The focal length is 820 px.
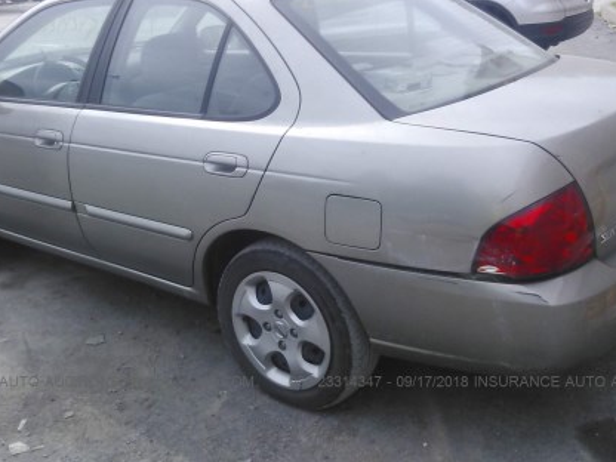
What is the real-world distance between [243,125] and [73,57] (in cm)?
124

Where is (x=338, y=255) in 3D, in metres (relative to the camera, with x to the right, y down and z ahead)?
(0.10, 0.08, 2.78)

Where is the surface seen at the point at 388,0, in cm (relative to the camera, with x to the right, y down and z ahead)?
(36, -102, 360)

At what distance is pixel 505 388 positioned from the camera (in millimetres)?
3258

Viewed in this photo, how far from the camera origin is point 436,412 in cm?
314

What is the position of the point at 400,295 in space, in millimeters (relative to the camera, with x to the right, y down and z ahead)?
(301, 209, 2682)

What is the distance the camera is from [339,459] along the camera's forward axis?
2.89 meters

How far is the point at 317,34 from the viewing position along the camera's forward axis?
310 centimetres

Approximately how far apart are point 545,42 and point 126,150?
624 cm

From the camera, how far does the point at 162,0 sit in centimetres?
350

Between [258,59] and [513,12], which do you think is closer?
[258,59]

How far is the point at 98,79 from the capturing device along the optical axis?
11.9ft

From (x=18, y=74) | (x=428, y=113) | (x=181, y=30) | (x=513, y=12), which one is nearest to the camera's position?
(x=428, y=113)

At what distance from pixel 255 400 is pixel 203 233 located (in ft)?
2.30

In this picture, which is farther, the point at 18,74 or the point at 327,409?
the point at 18,74

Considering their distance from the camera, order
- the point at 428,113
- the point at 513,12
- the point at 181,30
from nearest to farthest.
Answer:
the point at 428,113 → the point at 181,30 → the point at 513,12

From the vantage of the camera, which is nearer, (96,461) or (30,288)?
(96,461)

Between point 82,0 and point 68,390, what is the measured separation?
1.81 metres

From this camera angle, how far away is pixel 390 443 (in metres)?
2.96

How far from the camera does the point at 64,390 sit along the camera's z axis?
342 cm

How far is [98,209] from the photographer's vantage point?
3571mm

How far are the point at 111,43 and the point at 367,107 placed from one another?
1.40 m

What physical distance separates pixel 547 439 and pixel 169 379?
153 centimetres
